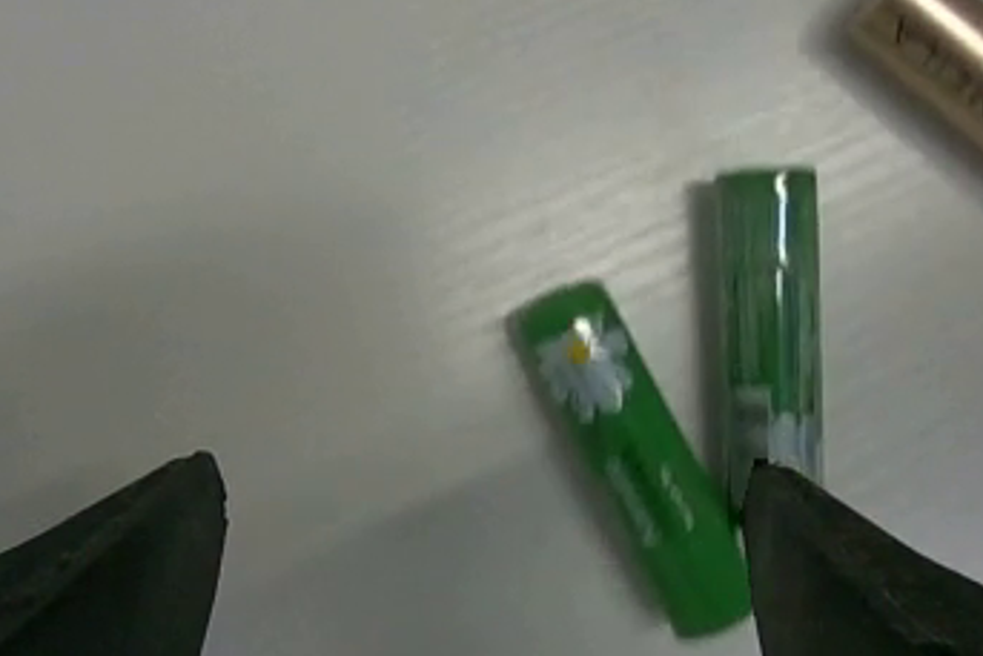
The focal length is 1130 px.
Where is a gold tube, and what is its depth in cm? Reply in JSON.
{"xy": [938, 38], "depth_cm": 20.5}
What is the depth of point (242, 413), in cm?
20.6
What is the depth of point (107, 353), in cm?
20.2
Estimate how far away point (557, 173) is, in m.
0.213
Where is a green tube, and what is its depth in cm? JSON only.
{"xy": [568, 333], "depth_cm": 19.9}
